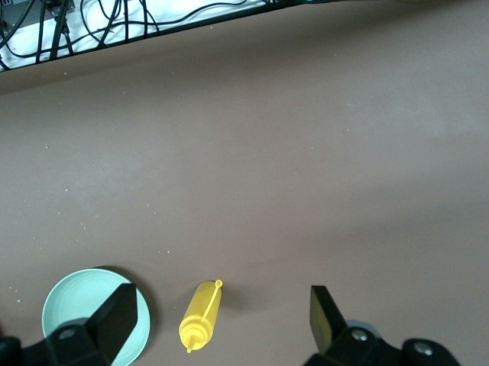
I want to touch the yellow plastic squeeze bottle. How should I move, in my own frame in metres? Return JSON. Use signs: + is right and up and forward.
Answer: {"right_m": -0.056, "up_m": -0.167, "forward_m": 0.223}
